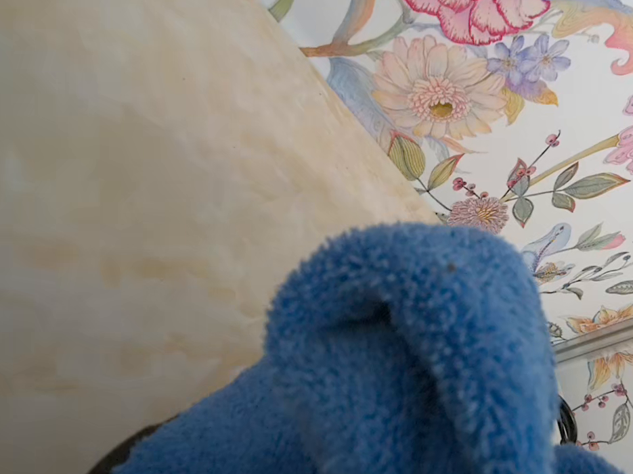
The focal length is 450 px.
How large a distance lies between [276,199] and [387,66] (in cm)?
20.6

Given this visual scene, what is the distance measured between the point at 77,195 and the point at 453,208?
0.448 metres

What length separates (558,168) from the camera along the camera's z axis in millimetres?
493

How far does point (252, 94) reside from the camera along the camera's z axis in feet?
0.984

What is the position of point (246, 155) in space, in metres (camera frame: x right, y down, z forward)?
(-0.034, -0.042, 0.270)

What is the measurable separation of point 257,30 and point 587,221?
0.482m

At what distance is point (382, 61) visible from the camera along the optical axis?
1.354 feet

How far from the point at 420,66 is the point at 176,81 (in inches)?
9.51

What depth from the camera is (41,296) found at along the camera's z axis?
6.47 inches

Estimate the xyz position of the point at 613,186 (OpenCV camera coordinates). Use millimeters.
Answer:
(378, -63, 511)

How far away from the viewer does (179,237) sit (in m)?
0.213

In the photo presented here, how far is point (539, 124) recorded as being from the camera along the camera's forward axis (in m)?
0.450

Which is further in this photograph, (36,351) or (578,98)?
(578,98)

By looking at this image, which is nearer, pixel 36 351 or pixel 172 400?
pixel 36 351

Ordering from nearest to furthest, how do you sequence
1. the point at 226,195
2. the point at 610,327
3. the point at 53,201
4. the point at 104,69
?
the point at 53,201 → the point at 104,69 → the point at 226,195 → the point at 610,327

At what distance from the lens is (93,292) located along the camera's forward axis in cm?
17.6

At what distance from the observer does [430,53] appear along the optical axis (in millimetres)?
401
